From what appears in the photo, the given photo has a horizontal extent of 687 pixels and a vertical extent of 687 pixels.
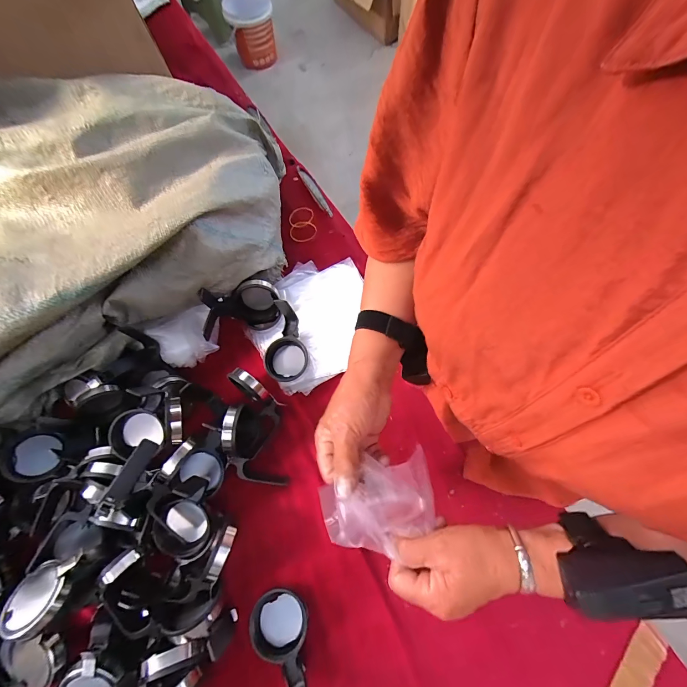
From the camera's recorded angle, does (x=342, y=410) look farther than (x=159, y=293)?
No

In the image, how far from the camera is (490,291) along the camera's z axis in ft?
0.675

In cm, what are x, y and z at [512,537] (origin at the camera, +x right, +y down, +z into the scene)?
(13.6, 15.7, 25.8)

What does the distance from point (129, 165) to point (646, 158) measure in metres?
0.571

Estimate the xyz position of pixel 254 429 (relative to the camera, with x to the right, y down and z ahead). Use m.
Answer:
(-0.133, 0.128, 0.478)

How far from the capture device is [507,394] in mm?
231

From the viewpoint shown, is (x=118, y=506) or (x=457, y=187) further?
(x=118, y=506)

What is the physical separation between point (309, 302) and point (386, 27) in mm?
1617

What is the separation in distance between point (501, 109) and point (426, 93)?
0.219 ft

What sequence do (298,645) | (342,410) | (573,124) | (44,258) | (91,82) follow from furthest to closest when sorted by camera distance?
(91,82)
(44,258)
(298,645)
(342,410)
(573,124)

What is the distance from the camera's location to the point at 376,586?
0.419 m

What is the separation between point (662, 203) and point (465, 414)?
0.690ft

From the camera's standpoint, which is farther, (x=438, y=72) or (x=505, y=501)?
(x=505, y=501)

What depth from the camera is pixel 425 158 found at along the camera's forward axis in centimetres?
23.9

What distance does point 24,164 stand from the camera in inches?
17.61

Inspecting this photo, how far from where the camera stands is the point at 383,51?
1.515m

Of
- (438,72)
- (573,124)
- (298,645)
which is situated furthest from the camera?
(298,645)

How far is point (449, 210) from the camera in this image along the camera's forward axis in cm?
21.3

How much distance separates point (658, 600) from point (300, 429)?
1.274ft

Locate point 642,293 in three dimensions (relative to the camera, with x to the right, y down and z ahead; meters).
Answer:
(0.139, -0.023, 0.148)

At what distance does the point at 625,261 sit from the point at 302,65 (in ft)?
6.187

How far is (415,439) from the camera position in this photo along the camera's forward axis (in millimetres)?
467

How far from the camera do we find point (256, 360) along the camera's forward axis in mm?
540
